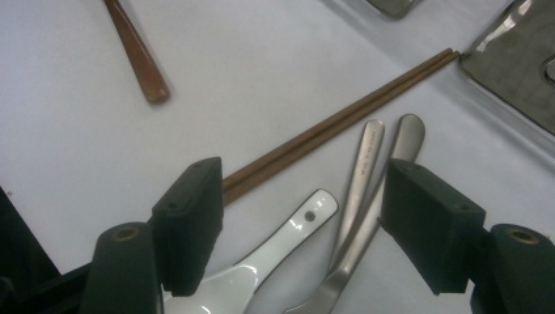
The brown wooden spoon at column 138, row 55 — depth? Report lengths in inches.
Approx. 8 in
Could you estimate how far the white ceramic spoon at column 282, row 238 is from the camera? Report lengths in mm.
Approx. 165 mm
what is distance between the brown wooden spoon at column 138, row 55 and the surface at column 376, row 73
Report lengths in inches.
Approx. 6 in
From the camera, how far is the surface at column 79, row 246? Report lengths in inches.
Approx. 7 in
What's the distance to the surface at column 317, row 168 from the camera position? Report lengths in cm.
Approx. 18 cm
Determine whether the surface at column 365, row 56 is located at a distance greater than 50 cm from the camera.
No
